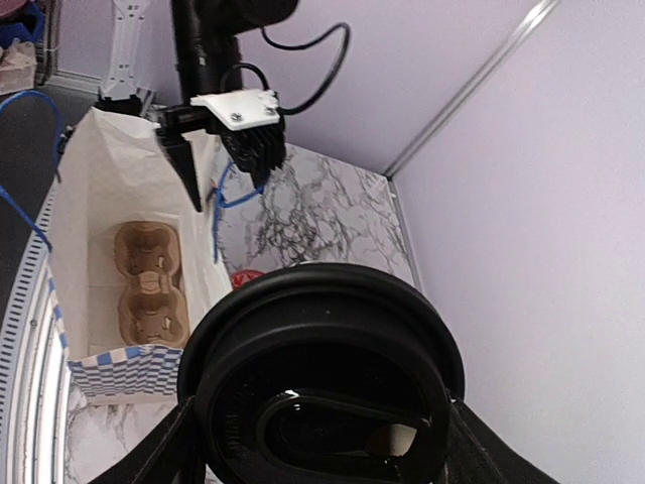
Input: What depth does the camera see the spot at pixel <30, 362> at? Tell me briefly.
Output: About 0.362 meters.
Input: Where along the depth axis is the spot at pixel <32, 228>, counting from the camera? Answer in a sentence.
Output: It's about 0.454 meters away.
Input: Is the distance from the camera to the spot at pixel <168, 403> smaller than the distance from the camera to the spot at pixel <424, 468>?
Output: Nope
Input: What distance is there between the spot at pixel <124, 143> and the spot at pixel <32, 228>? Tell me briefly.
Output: Around 0.273 meters.
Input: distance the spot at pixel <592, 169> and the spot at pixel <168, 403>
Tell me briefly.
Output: roughly 0.832 meters
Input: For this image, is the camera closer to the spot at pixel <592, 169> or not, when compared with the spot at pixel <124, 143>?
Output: Nope
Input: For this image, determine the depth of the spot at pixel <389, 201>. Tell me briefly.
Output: Approximately 0.980 meters.
